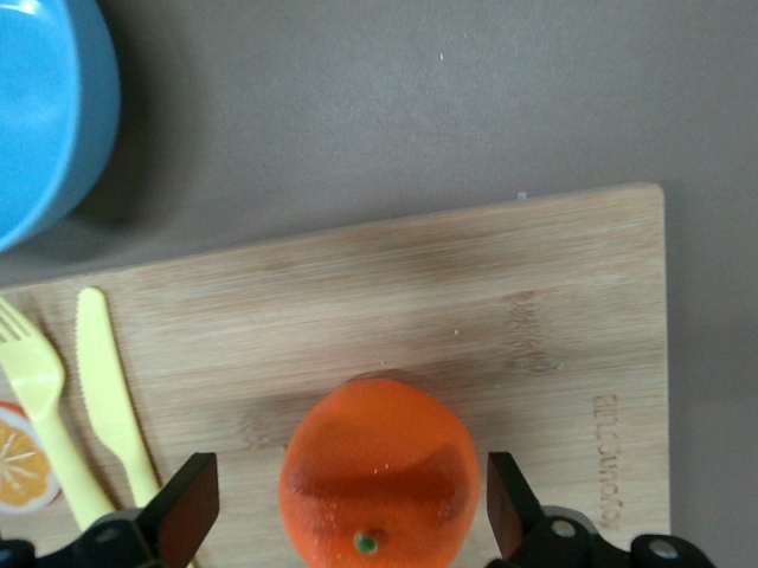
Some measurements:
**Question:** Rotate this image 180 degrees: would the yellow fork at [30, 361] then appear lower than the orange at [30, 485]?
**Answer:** Yes

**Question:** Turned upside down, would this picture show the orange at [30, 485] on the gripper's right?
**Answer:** Yes

